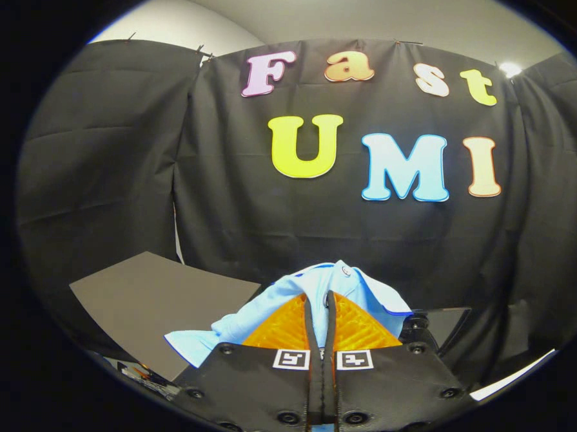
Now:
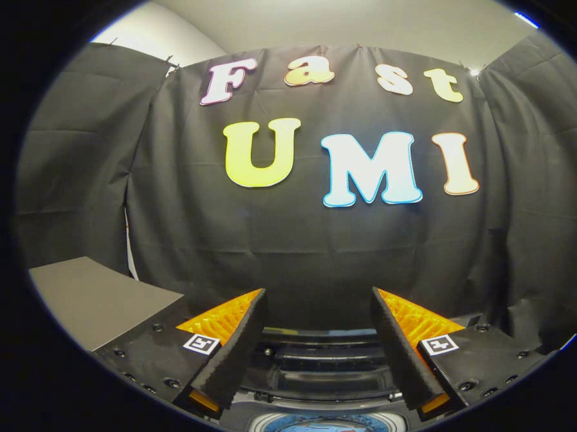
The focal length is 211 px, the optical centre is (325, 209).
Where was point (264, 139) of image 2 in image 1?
[308, 133]
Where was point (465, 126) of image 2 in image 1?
[495, 130]
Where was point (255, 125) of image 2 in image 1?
[299, 119]
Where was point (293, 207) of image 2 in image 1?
[334, 198]
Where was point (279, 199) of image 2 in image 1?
[322, 190]
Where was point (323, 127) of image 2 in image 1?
[363, 125]
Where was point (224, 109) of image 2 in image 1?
[267, 101]
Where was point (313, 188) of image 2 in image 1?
[353, 182]
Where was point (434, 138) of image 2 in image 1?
[465, 141]
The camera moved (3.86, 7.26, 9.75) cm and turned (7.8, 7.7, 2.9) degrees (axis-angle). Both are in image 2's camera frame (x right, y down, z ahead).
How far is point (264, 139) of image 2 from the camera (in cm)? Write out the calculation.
Same point in image 1: (308, 133)
Lens distortion: too large to triangulate
Depth by eye ≈ 76.1 cm
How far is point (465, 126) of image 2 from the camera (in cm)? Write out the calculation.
Same point in image 1: (495, 130)
Lens distortion: too large to triangulate
Depth by eye ≈ 71.4 cm
